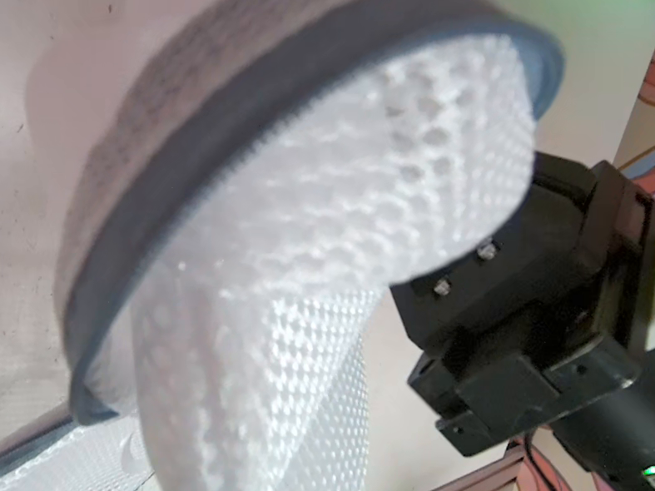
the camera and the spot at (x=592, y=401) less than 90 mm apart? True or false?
False

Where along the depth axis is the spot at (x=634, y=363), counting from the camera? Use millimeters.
About 183 mm

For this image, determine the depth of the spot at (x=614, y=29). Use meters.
About 0.591 m

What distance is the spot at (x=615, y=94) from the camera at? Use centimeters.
About 64.3 cm

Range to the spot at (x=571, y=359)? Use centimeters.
About 18.7 cm

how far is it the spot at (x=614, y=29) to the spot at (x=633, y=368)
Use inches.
About 19.5 in

